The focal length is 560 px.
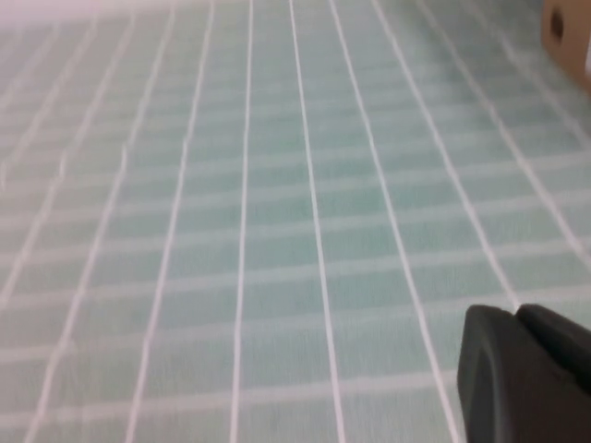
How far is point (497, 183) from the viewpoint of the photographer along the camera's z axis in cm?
35.9

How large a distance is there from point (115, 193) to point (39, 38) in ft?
1.216

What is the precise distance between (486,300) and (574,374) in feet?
0.686

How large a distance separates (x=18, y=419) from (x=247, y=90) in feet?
1.080

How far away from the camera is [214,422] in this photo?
25.3cm

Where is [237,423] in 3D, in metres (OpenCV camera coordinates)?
(-0.024, 0.087, 0.251)

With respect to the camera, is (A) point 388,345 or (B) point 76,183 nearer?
(A) point 388,345

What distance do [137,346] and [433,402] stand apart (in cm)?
15.0

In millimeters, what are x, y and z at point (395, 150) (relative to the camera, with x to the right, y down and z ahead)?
(74, -56, 400)

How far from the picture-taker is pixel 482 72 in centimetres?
47.2

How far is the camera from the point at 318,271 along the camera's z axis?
12.48 inches

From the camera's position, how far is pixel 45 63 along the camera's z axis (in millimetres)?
603

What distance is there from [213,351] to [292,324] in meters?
0.042

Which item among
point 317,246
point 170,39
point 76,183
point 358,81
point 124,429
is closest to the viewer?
point 124,429

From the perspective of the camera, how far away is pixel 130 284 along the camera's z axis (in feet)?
1.073

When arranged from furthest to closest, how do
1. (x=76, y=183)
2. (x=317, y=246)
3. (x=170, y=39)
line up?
(x=170, y=39), (x=76, y=183), (x=317, y=246)

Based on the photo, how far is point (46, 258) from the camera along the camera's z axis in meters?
0.354

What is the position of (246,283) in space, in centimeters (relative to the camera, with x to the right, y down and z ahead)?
(-2.6, 3.1, 31.7)

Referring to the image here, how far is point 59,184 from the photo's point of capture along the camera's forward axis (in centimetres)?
41.7

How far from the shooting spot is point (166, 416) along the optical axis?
258mm

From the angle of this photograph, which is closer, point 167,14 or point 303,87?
point 303,87

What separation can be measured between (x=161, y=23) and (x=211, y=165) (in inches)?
12.71

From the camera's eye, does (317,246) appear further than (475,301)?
Yes
